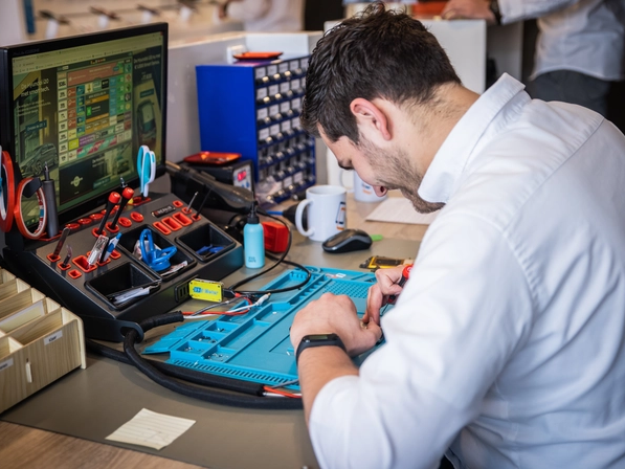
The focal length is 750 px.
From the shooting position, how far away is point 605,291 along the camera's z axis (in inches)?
32.0

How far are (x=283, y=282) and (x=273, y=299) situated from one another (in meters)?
0.10

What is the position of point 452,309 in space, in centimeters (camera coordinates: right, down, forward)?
(14, 7, 73)

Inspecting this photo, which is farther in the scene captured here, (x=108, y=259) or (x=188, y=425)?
(x=108, y=259)

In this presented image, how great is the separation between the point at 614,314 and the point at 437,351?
24cm

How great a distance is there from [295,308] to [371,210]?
0.73m

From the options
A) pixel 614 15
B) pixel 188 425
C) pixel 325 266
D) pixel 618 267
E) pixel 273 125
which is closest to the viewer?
pixel 618 267

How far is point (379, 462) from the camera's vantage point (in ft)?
2.50

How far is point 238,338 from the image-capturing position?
1.22m

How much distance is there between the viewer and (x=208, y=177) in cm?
174

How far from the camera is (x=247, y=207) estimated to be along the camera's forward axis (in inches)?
66.2

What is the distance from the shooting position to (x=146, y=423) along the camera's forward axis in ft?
3.31

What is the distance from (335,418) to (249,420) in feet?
0.81

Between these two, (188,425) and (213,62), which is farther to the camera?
(213,62)

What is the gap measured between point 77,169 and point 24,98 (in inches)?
8.4

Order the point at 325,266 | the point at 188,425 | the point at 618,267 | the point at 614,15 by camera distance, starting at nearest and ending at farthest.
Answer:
1. the point at 618,267
2. the point at 188,425
3. the point at 325,266
4. the point at 614,15

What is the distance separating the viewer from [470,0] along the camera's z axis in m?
2.72

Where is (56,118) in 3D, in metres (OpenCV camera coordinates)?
(-0.44, -0.20, 1.28)

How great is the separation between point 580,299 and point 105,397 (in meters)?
0.67

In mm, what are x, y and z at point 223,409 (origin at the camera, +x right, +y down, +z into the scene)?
(-123, 243, 1039)

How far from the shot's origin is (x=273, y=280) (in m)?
1.47

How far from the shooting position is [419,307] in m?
0.75

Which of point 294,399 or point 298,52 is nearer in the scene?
point 294,399
